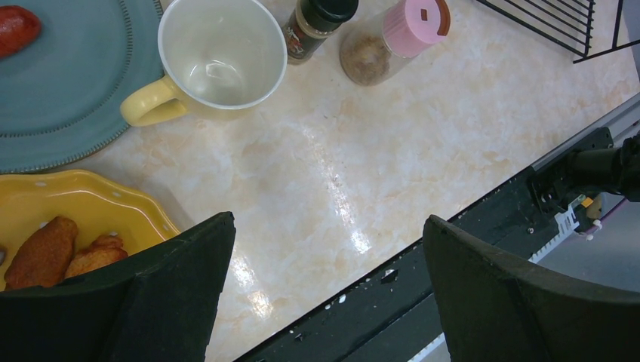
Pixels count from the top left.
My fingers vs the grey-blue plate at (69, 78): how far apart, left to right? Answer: 20.4 cm left
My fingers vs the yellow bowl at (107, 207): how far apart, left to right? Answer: 17.9 cm left
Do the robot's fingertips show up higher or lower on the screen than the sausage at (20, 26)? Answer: lower
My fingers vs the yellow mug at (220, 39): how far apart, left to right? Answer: 8.5 cm left
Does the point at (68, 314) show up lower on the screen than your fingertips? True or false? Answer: true
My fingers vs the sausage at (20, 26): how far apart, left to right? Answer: 21.7 cm left
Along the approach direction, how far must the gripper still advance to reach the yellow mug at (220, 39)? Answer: approx. 17.5 cm
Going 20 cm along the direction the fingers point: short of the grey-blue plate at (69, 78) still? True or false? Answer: false
